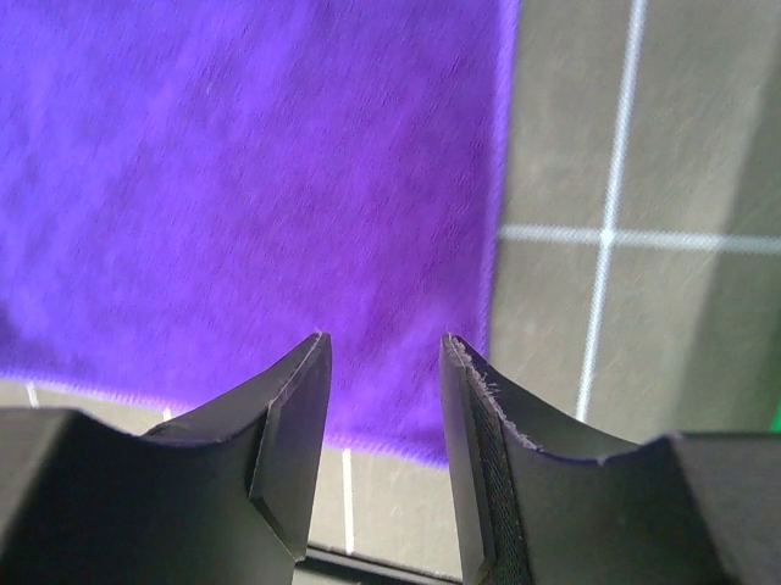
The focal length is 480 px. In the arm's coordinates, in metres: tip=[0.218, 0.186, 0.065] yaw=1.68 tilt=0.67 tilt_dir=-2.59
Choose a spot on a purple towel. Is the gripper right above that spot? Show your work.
Purple towel: pixel (237, 177)
Spot straight below the gripper: (424, 305)
Gap right in the picture ≈ -0.083 m
Gap up in the picture ≈ 0.049 m
Picture right, in the arm's axes = (cos(yaw), sin(yaw)) = (cos(1.68), sin(1.68)) = (-0.109, 0.994)
Picture up, in the arm's axes = (-sin(yaw), cos(yaw)) = (-0.994, -0.109)
Move = gap right × picture right + gap up × picture up = -0.083 × (-0.109, 0.994) + 0.049 × (-0.994, -0.109) = (-0.040, -0.088) m
Target = tip + move = (0.218, 0.186) + (-0.040, -0.088) = (0.178, 0.098) m
Length of the move = √((-0.040)² + (-0.088)²) = 0.097 m
Lined up (within 0.02 m)? 0.097 ≥ 0.02, so no
